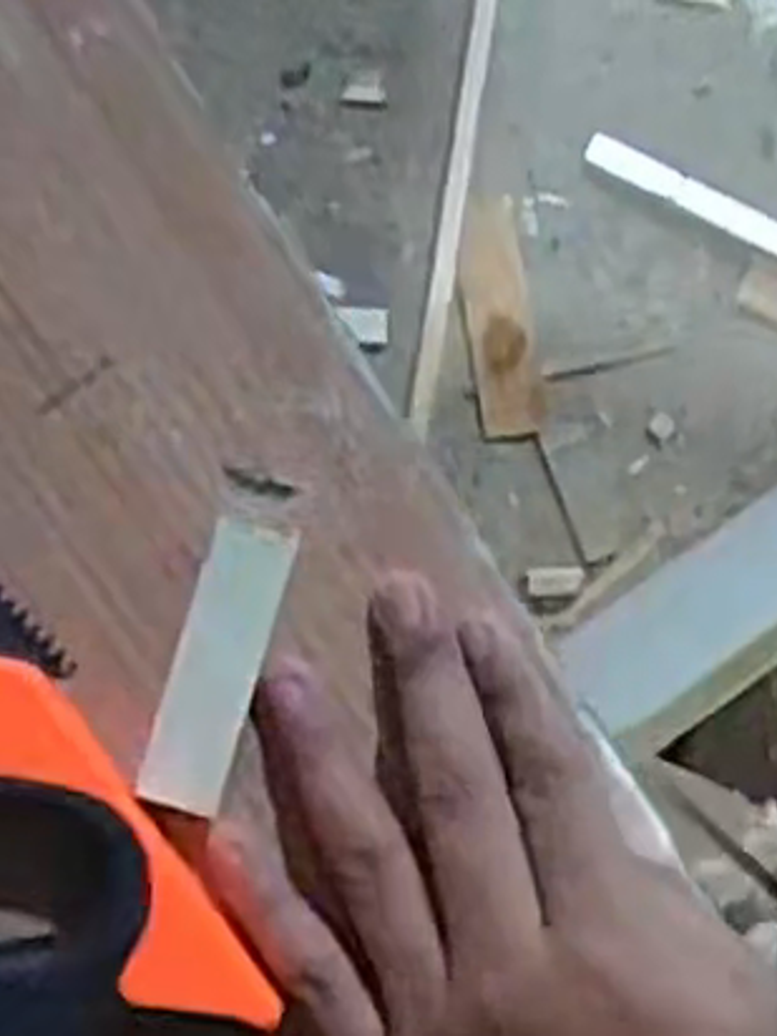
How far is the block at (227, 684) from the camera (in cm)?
39.6
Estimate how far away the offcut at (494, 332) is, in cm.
117.3
